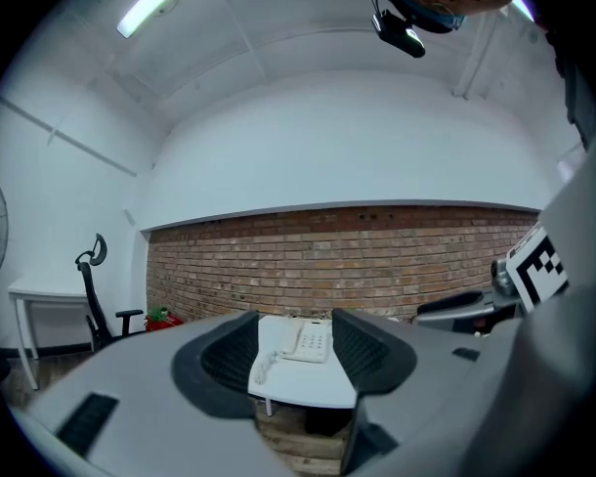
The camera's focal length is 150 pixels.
farther target (the telephone @ (x=304, y=341), the spot at (x=168, y=191)) = the spot at (x=168, y=191)
the spot at (x=353, y=344) → the telephone @ (x=304, y=341) length = 51 cm
closer one (the spot at (x=353, y=344), the spot at (x=251, y=228)) = the spot at (x=353, y=344)
dist the spot at (x=381, y=283) to the spot at (x=277, y=108) = 158 cm
the spot at (x=277, y=108) camera depth = 104 cm
the spot at (x=362, y=208) depth estimate = 88 cm
